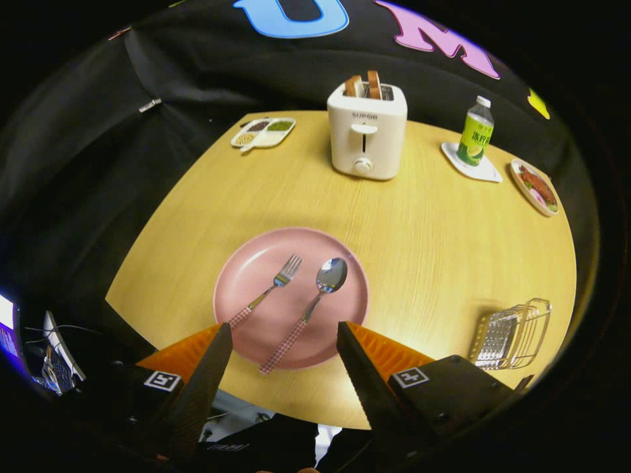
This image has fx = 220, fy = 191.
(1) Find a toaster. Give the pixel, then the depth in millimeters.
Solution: 367,132, 265 mm
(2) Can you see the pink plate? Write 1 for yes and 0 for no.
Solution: 1
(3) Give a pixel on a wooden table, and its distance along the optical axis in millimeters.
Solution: 438,229, 301 mm
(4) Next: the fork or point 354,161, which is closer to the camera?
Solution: The fork.
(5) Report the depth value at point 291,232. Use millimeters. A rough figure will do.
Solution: Around 290 mm.
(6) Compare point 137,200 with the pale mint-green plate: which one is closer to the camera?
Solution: I can't spot any pale mint-green plate.
